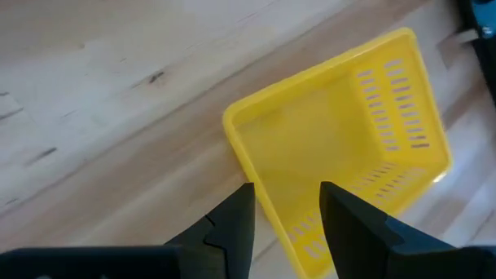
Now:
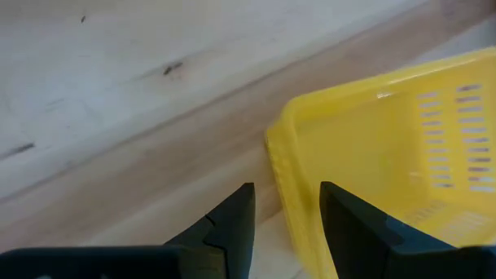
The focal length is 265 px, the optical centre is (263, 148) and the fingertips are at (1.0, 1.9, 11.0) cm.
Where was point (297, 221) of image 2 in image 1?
[265, 198]
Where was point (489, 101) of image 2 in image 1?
[410, 72]
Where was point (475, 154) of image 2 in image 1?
[409, 118]
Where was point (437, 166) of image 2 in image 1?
[384, 133]
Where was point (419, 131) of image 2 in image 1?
[364, 105]
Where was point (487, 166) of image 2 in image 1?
[419, 126]
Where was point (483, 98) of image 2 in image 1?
[405, 70]
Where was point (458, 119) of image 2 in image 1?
[391, 90]
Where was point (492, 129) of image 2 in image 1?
[417, 95]
